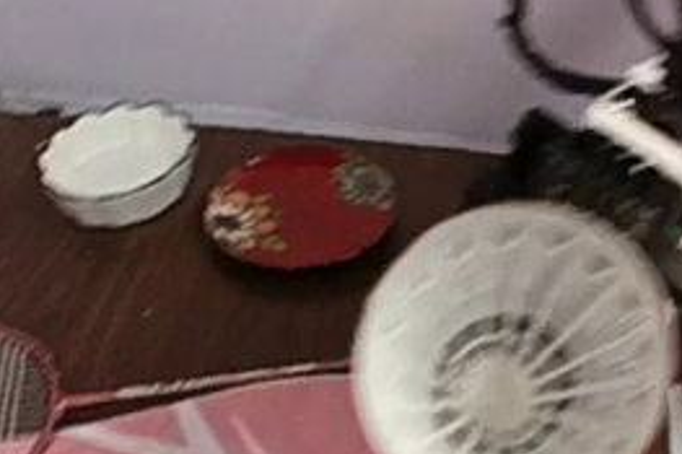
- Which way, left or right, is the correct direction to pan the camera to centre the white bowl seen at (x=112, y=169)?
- left
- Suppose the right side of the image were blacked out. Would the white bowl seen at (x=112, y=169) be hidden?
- no
